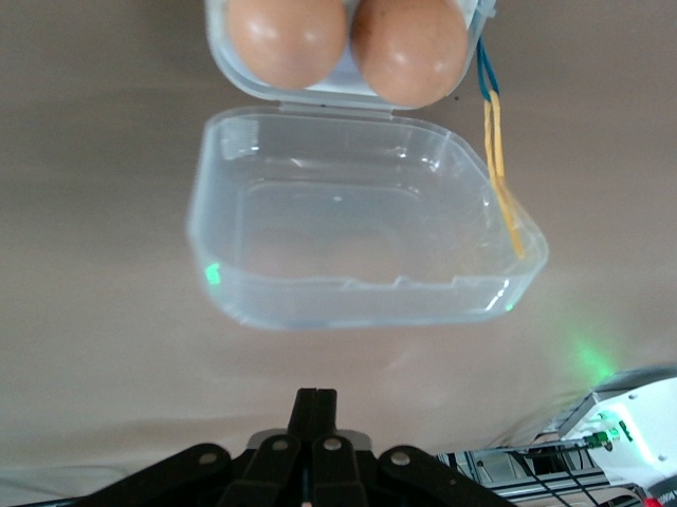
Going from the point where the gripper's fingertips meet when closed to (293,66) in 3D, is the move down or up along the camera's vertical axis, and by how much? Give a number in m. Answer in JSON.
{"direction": "up", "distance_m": 0.130}

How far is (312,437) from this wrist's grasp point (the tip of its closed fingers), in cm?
4.0

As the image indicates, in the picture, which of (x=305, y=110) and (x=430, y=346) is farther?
(x=430, y=346)

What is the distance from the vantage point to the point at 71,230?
23.8 centimetres

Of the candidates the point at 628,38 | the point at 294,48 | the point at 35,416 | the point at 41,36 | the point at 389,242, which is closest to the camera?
the point at 294,48

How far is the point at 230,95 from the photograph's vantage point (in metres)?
0.196

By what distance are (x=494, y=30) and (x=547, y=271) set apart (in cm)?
22.8

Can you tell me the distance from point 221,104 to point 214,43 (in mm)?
47

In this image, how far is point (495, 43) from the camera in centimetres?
19.6

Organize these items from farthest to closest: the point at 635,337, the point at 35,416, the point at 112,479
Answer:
the point at 112,479 → the point at 635,337 → the point at 35,416

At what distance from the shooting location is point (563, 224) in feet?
1.012

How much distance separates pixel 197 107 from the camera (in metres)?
0.198

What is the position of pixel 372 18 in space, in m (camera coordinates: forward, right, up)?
(0.143, 0.011, 0.084)

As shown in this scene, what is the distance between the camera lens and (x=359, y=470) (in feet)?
0.364

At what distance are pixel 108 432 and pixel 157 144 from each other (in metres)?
0.384

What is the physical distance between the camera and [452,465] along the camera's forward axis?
0.743 meters

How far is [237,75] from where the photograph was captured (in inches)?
6.32

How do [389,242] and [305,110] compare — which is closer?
[305,110]

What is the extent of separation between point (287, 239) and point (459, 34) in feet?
0.533

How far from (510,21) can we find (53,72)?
206mm

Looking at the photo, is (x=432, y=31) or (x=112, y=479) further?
(x=112, y=479)

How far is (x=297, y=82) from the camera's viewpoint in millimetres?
149

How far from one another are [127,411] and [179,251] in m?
0.250

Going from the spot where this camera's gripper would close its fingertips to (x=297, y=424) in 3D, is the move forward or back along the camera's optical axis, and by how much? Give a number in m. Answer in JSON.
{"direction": "back", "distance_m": 0.032}

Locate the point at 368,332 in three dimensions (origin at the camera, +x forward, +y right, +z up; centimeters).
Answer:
(37.9, 2.5, -6.8)

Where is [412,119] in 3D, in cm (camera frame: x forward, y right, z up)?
(21.9, 3.8, 7.4)

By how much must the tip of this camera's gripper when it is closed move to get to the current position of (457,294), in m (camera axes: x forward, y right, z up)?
(0.016, 0.061, 0.046)
